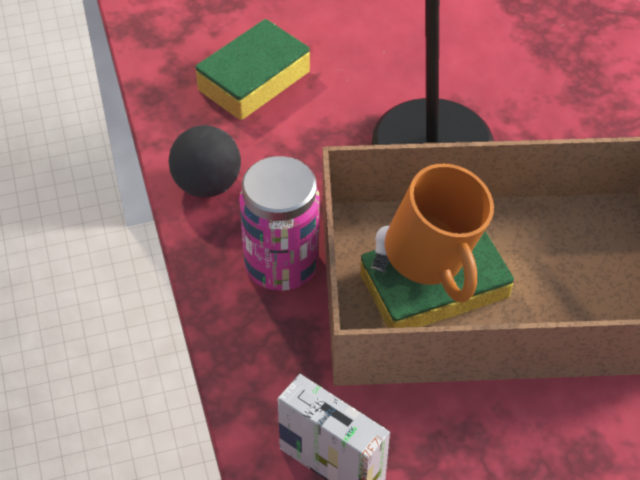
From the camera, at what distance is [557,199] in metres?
1.120

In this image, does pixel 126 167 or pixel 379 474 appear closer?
pixel 379 474

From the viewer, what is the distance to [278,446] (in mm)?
961

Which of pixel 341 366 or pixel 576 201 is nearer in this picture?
pixel 341 366

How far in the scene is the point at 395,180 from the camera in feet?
3.593

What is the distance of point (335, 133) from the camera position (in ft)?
3.856

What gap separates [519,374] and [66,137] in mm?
1191

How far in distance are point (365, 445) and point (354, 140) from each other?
0.385 metres

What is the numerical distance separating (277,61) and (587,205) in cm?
33.3

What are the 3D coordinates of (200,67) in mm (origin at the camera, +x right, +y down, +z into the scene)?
(-118, -170, 1184)

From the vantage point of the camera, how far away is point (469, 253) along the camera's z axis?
3.089 ft

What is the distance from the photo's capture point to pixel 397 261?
39.09 inches

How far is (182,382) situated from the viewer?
1.700m

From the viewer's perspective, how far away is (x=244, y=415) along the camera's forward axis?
38.54 inches

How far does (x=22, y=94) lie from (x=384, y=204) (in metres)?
1.120

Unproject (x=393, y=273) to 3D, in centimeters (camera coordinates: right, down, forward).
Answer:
(6.3, 2.9, 103.1)

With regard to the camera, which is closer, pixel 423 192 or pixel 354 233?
pixel 423 192
